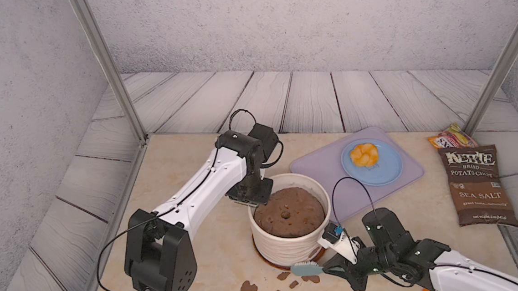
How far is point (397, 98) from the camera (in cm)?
115.9
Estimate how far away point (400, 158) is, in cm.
112.1
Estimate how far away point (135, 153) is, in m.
1.245
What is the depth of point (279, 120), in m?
1.232
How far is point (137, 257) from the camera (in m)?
0.508
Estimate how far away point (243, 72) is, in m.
1.081
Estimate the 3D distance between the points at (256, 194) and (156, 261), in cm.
29.1
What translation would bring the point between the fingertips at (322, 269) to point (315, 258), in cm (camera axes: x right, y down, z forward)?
-0.7, 0.5, 10.4
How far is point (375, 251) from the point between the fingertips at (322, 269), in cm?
14.5
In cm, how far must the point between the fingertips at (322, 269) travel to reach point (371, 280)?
17.8
